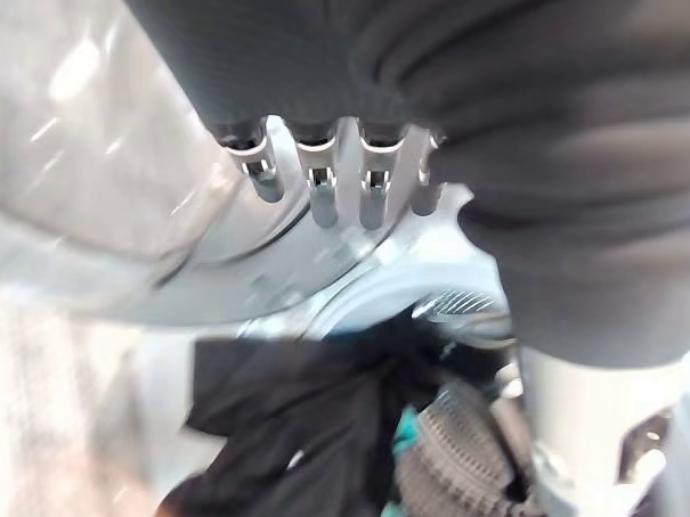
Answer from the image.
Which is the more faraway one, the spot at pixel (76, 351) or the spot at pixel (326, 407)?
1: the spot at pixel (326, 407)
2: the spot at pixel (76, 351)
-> 2: the spot at pixel (76, 351)
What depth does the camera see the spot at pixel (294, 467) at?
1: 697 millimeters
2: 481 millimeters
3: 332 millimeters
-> 3: 332 millimeters
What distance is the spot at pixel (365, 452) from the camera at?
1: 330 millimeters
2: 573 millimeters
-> 1: 330 millimeters
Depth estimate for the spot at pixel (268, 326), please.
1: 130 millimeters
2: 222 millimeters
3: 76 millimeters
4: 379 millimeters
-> 4: 379 millimeters
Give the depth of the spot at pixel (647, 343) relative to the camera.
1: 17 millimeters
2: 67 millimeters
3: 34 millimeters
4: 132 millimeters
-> 2: 67 millimeters
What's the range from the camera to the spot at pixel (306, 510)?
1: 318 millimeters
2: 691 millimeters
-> 1: 318 millimeters
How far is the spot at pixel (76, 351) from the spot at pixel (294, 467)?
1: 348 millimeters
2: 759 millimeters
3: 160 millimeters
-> 1: 348 millimeters
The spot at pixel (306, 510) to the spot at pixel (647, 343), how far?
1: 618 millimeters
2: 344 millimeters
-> 2: 344 millimeters
